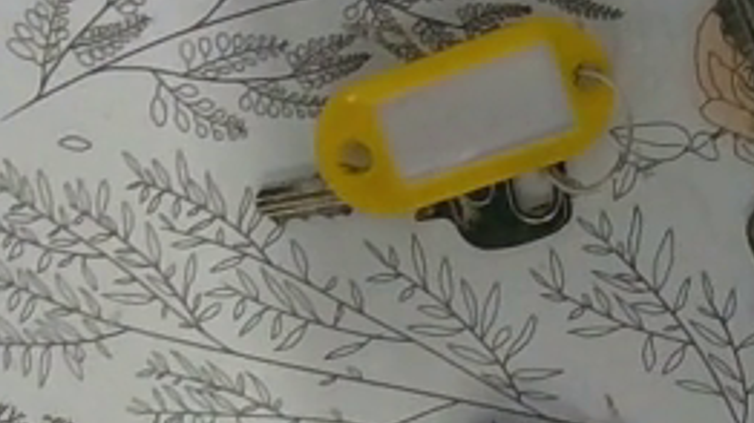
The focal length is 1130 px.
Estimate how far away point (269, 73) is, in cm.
18.3
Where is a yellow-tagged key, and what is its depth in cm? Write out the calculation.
Position in the image: (513, 102)
Endpoints: (320, 174), (606, 67)
Apparent size = sqrt((606 - 320)^2 + (174 - 67)^2) = 305 px
Actual size ≈ 4.9 cm
Distance = focal length * actual size / apparent size = 1130 * 4.9 / 305 = 18.2 cm
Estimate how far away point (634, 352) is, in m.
0.190
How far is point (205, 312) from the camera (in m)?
0.202
